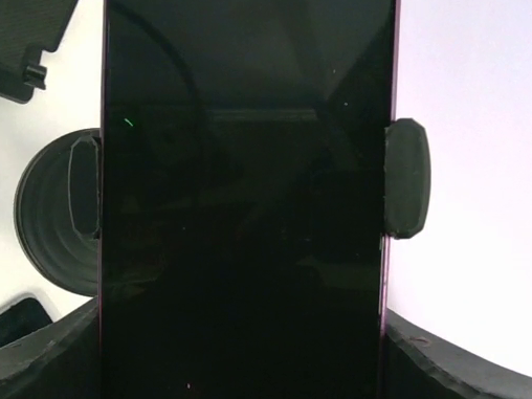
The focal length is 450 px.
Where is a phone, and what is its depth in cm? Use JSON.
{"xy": [250, 66], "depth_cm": 9.8}
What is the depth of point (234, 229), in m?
0.100
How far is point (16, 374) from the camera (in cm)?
7.7
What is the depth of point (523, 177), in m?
0.517
